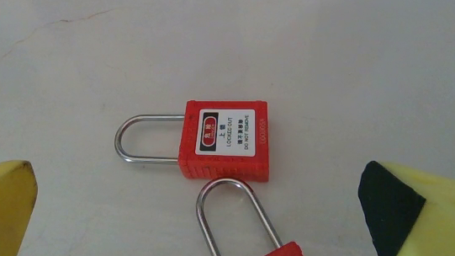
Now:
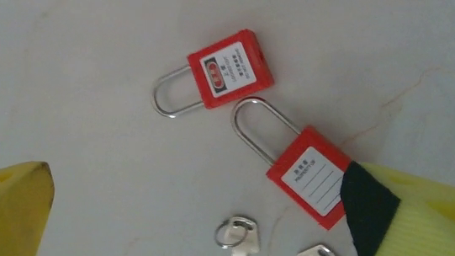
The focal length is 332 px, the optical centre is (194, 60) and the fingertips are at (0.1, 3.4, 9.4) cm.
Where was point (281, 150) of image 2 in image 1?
out of view
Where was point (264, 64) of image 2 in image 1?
[267, 147]
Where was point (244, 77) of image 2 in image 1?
[241, 147]
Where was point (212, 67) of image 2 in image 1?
[209, 122]
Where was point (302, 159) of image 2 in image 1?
out of view
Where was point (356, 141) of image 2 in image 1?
out of view
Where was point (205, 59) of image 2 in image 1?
[206, 111]
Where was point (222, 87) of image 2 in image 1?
[210, 146]
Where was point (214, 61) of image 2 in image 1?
[216, 117]
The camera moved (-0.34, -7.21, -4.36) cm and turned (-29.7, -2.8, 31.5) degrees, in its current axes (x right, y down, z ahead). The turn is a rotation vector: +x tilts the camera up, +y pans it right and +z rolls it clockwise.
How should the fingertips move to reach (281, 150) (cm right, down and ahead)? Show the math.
Same point in image 1: out of view, so can't triangulate
Depth ~ 21.5 cm
Right of the camera = (x - centre x) * depth / focal length = (281 - 194) * 21.5 / 332 = 5.6 cm
Down from the camera = (y - centre y) * depth / focal length = (150 - 60) * 21.5 / 332 = 5.8 cm
Offset = (right, down, depth) - fingertips = (5.6, 5.8, 21.5) - (0.1, 3.4, 9.4) = (5.5, 2.4, 12.1) cm
Between the fingers? no
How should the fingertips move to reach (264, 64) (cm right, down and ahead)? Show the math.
Same point in image 1: (267, 147)
Lens distortion: small
Without the rotation = (267, 147) rotated by (29.7, 2.8, -31.5) degrees = (274, -79)
Disparity in y = -79 - 64 = -143 px
Pixels from centre = -79 - 60 = -139 px
Depth = (focal length * move down - pixels from centre * move ahead) / disparity = (332 * (-7.21) - (-139) * (-4.36)) / (-143) = (-2393.72 - 606.04) / (-143) = -2999.76 / (-143) = 21.0 cm
Right of the camera = (x - centre x) * depth / focal length = (264 - 194) * 21.0 / 332 = 4.4 cm
Down from the camera = (y - centre y) * depth / focal length = (64 - 60) * 21.0 / 332 = 0.3 cm
Offset = (right, down, depth) - fingertips = (4.4, 0.3, 21.0) - (0.1, 3.4, 9.4) = (4.3, -3.1, 11.6) cm
Between the fingers? no
